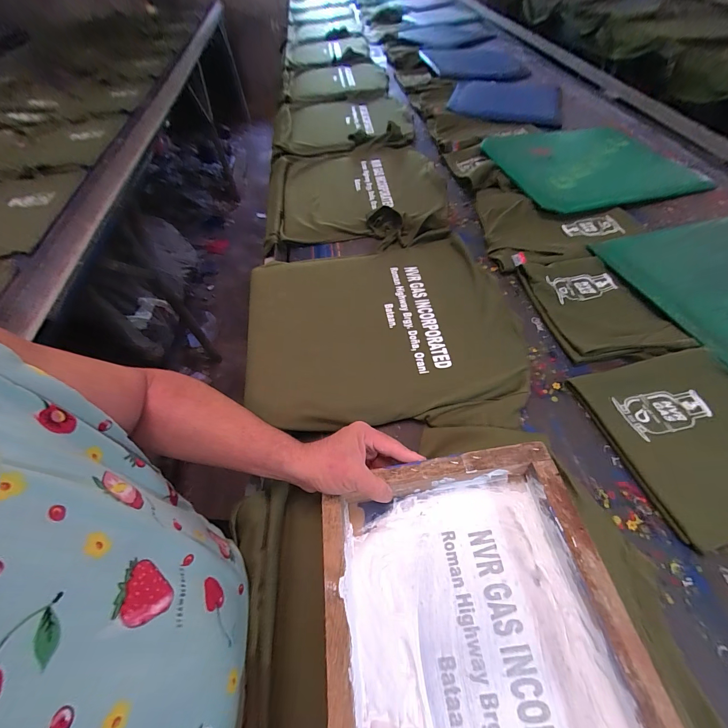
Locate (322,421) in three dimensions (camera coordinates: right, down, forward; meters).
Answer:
(-0.065, 0.090, 0.511)

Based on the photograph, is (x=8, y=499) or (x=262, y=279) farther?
(x=262, y=279)

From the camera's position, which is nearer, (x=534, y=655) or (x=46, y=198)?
(x=534, y=655)

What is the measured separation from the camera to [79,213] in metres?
0.91

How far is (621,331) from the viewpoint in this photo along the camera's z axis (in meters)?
0.57

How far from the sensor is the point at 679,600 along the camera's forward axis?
37.3cm

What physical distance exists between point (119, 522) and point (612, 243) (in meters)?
0.95

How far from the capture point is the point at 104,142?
1301mm

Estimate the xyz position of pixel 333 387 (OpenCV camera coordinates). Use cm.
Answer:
(-5.0, 3.8, 52.9)

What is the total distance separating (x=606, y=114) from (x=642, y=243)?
0.60 metres

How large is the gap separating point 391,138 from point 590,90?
697 millimetres

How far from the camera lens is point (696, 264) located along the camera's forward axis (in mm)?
653

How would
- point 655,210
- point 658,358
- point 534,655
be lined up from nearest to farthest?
point 534,655, point 658,358, point 655,210

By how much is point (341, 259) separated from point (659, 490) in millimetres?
675

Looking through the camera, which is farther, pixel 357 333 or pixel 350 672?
pixel 357 333

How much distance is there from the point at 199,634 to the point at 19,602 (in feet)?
0.52

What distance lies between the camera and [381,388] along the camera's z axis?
531mm

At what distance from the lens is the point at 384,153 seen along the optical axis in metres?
0.96

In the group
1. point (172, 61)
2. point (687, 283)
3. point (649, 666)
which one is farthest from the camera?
point (172, 61)

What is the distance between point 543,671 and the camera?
0.30 metres

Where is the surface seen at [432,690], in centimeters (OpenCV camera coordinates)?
(6.6, 31.2, 31.1)

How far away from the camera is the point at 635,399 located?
1.656ft

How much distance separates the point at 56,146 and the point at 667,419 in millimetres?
2038
